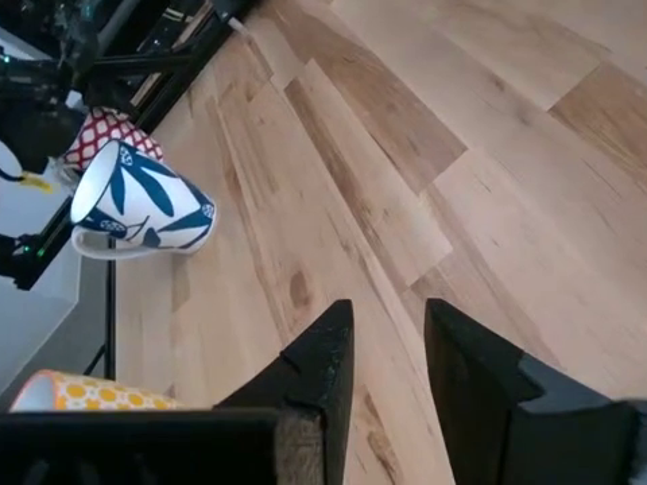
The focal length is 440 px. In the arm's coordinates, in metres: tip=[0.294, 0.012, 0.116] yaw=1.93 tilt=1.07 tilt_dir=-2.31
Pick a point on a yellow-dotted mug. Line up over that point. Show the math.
Yellow-dotted mug: pixel (54, 391)
Where the gripper would land: (556, 397)
Offset right in the image ≈ -0.266 m
Offset up in the image ≈ 0.021 m
Image right, in the arm's axes = (cos(yaw), sin(yaw)) = (cos(1.93), sin(1.93)) = (-0.352, 0.936)
Image up, in the arm's axes = (-sin(yaw), cos(yaw)) = (-0.936, -0.352)
Move = offset right × image right + offset up × image up = -0.266 × (-0.352, 0.936) + 0.021 × (-0.936, -0.352) = (0.074, -0.256) m
Goal = tip + move = (0.294, 0.012) + (0.074, -0.256) = (0.368, -0.244) m
Length of the move = √(0.074² + (-0.256)²) = 0.266 m
Already lined up (within 0.02 m)? 0.266 ≥ 0.02, so no
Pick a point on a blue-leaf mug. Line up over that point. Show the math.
Blue-leaf mug: pixel (139, 204)
Where the gripper would land: (556, 397)
Offset right in the image ≈ -0.273 m
Offset up in the image ≈ 0.180 m
Image right, in the arm's axes = (cos(yaw), sin(yaw)) = (cos(1.93), sin(1.93)) = (-0.352, 0.936)
Image up, in the arm's axes = (-sin(yaw), cos(yaw)) = (-0.936, -0.352)
Move = offset right × image right + offset up × image up = -0.273 × (-0.352, 0.936) + 0.180 × (-0.936, -0.352) = (-0.072, -0.319) m
Goal = tip + move = (0.294, 0.012) + (-0.072, -0.319) = (0.222, -0.307) m
Length of the move = √((-0.072)² + (-0.319)²) = 0.327 m
Already lined up (within 0.02 m)? 0.327 ≥ 0.02, so no
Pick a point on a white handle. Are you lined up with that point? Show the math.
White handle: pixel (112, 255)
Where the gripper would land: (556, 397)
Offset right in the image ≈ -0.353 m
Offset up in the image ≈ 0.167 m
Image right, in the arm's axes = (cos(yaw), sin(yaw)) = (cos(1.93), sin(1.93)) = (-0.352, 0.936)
Image up, in the arm's axes = (-sin(yaw), cos(yaw)) = (-0.936, -0.352)
Move = offset right × image right + offset up × image up = -0.353 × (-0.352, 0.936) + 0.167 × (-0.936, -0.352) = (-0.032, -0.389) m
Goal = tip + move = (0.294, 0.012) + (-0.032, -0.389) = (0.262, -0.377) m
Length of the move = √((-0.032)² + (-0.389)²) = 0.390 m
Lined up (within 0.02 m)? 0.390 ≥ 0.02, so no
